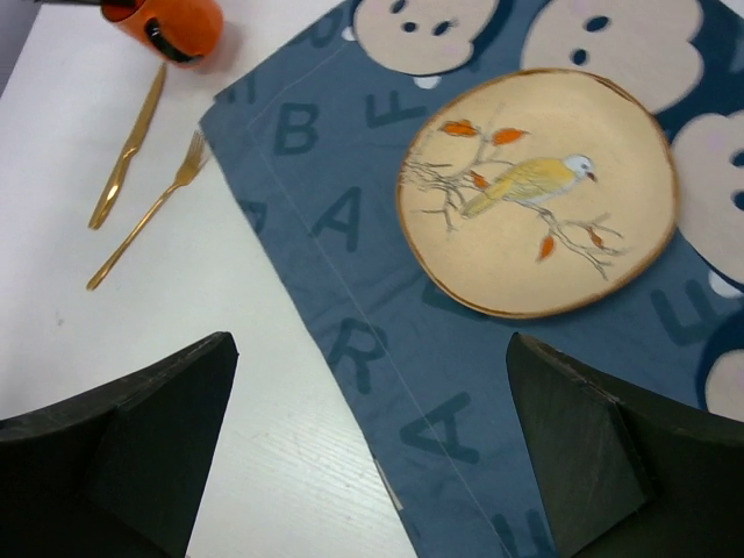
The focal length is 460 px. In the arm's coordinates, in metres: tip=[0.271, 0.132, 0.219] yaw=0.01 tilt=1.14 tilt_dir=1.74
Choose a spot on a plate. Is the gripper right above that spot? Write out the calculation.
Plate: pixel (541, 192)
Spot straight below the gripper: (466, 374)
Gap right in the picture ≈ 0.066 m
Gap up in the picture ≈ 0.136 m
Picture right, in the arm's axes = (cos(yaw), sin(yaw)) = (cos(0.01), sin(0.01)) = (1.000, 0.010)
Picture up, in the arm's axes = (-sin(yaw), cos(yaw)) = (-0.010, 1.000)
Move = gap right × picture right + gap up × picture up = 0.066 × (1.000, 0.010) + 0.136 × (-0.010, 1.000) = (0.065, 0.137) m
Goal = tip + move = (0.271, 0.132) + (0.065, 0.137) = (0.336, 0.269) m
Length of the move = √(0.065² + 0.137²) = 0.152 m
Lined up (within 0.02 m)? 0.152 ≥ 0.02, so no
